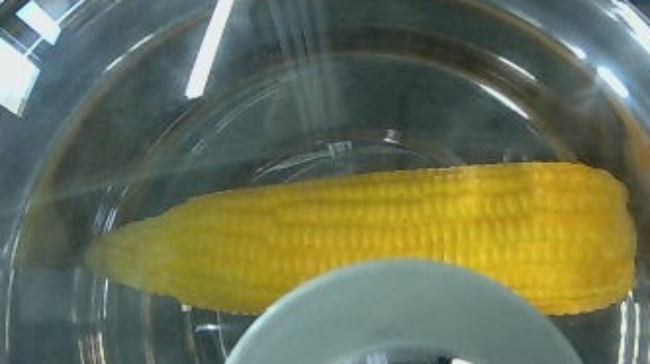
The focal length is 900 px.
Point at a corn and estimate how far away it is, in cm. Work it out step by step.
Location: (545, 227)
Edge pixels: (100, 237), (633, 237)
Size in pixels = 633 - 100 = 533 px
Physical size ≈ 15.2 cm
Depth = focal length · physical size / size in pixels = 900 · 15.2 / 533 = 25.7 cm
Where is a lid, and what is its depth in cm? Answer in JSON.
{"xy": [300, 18], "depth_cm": 23.8}
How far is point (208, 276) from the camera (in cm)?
26.3
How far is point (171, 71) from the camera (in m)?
0.237
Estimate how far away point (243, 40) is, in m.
0.239
